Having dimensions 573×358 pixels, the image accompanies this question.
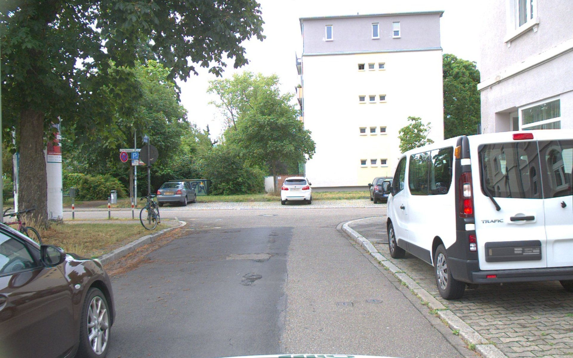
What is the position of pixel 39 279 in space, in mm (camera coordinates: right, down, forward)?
(-1762, 691, 3377)

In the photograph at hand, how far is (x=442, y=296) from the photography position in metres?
6.39

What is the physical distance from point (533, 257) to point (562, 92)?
673cm

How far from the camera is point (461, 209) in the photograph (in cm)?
544

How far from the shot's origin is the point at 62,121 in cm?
1198

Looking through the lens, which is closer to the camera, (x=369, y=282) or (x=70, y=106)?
(x=369, y=282)

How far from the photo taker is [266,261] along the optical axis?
920cm

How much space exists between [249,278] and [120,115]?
7.81 metres

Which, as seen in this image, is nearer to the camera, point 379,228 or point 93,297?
point 93,297

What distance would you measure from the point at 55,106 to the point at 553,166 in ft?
35.6

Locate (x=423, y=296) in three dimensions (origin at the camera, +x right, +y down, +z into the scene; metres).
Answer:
(1.83, 1.59, 6.69)

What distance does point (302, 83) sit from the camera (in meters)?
43.9

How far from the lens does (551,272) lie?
17.2 ft

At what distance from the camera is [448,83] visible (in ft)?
166

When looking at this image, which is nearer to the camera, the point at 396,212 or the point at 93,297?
the point at 93,297

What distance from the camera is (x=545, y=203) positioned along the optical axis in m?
5.35

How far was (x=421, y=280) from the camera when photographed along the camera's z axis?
24.1 ft

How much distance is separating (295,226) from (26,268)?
12.3 m

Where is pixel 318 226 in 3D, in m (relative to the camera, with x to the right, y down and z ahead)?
(0.88, 1.55, 15.50)

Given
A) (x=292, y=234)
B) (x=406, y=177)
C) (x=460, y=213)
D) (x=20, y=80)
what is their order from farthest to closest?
(x=292, y=234), (x=20, y=80), (x=406, y=177), (x=460, y=213)

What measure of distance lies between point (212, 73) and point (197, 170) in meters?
31.2

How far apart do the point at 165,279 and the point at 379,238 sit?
5.46 metres

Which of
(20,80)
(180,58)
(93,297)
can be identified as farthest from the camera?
(180,58)
